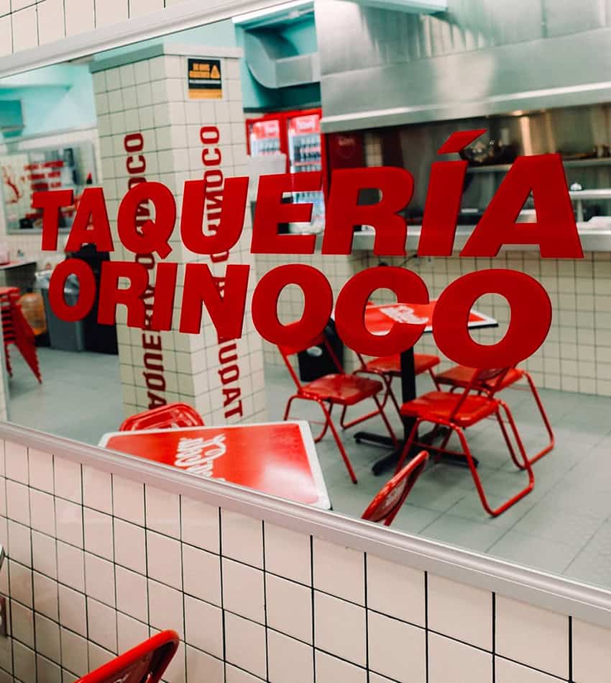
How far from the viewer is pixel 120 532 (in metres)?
2.42

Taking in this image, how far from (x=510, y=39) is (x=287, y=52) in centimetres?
146

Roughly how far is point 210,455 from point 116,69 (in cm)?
128

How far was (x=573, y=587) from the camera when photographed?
1.51 metres

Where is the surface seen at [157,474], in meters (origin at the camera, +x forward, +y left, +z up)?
(2.29, 0.41, -0.37)

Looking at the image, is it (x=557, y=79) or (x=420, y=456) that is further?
(x=420, y=456)

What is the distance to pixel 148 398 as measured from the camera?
308cm

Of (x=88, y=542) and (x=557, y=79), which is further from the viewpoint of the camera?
(x=88, y=542)

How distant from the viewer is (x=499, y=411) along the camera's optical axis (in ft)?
7.63

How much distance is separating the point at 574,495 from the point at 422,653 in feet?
1.86

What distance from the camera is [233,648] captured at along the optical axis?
2.12 meters

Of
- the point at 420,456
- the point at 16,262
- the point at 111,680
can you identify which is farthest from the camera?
the point at 16,262

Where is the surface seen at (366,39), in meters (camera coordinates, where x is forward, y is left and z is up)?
(1.97, -0.15, 0.72)

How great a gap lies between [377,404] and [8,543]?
143 cm

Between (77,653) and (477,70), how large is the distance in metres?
2.08

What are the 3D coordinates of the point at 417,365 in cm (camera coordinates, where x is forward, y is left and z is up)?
(209, -28, -6)

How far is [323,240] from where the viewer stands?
77.4 inches

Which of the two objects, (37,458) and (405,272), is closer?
(405,272)

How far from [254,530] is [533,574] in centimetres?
75

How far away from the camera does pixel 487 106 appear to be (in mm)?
1905

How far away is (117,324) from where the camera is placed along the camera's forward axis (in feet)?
8.56

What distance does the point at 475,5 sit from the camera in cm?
173

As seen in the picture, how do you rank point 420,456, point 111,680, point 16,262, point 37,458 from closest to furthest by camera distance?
point 111,680 → point 420,456 → point 37,458 → point 16,262
